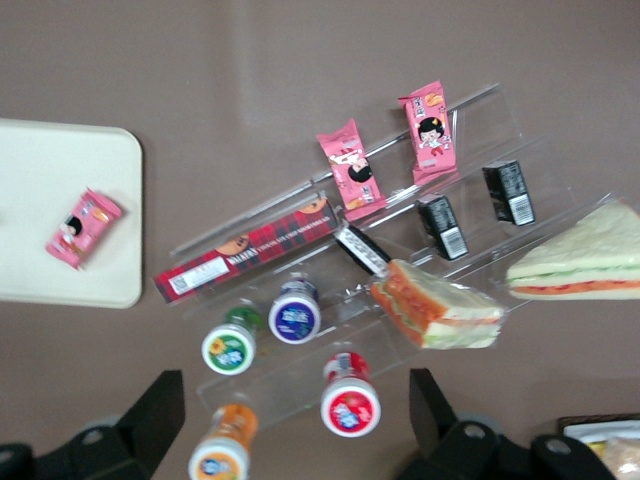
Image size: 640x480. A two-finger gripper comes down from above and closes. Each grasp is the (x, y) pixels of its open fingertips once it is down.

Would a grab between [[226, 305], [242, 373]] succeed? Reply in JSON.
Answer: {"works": true}

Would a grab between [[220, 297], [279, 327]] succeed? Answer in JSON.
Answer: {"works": false, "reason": "slips"}

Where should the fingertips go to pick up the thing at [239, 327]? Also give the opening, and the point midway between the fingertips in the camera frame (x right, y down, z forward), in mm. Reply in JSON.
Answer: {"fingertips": [[205, 324], [263, 355]], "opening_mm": 78, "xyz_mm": [-106, 119, 458]}

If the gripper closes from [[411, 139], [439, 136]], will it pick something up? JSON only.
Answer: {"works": false, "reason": "too_narrow"}

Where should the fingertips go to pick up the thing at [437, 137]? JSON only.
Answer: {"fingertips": [[397, 142], [453, 133]]}

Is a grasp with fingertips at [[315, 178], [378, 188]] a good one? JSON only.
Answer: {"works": false, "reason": "blocked"}

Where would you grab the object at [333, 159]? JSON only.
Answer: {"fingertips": [[318, 169], [382, 175]]}

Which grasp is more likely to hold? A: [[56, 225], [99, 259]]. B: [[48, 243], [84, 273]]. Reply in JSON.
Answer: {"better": "A", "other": "off_balance"}

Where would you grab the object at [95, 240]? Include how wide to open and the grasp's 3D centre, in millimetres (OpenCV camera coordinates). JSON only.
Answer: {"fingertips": [[70, 209], [111, 244]], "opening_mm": 76, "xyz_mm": [-346, -20, 567]}

